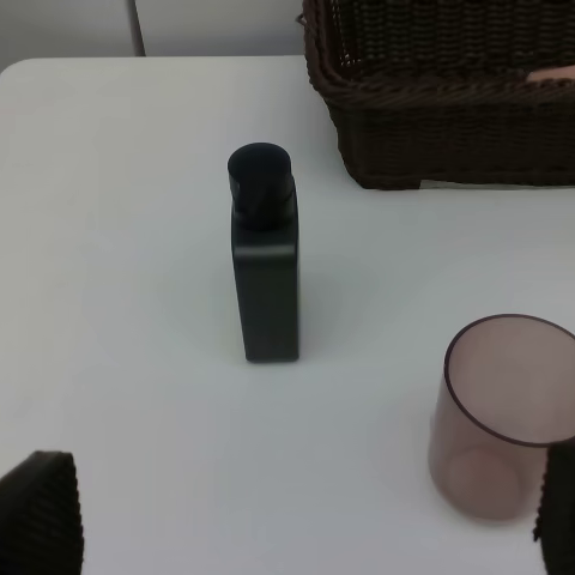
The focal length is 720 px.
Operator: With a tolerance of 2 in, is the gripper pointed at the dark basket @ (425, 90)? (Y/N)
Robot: N
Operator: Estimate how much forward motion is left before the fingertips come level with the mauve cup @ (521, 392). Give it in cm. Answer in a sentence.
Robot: Depth-wise, along the approach, the mauve cup @ (521, 392) lies in front of the fingers by 20.4 cm.
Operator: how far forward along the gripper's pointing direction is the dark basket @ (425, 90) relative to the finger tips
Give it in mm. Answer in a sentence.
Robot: Moving straight along its axis, the tool tip reaches the level of the dark basket @ (425, 90) after 362 mm.
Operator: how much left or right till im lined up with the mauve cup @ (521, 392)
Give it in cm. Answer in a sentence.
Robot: The arm's lateral step to align the jaws with the mauve cup @ (521, 392) is 11.0 cm to the right.
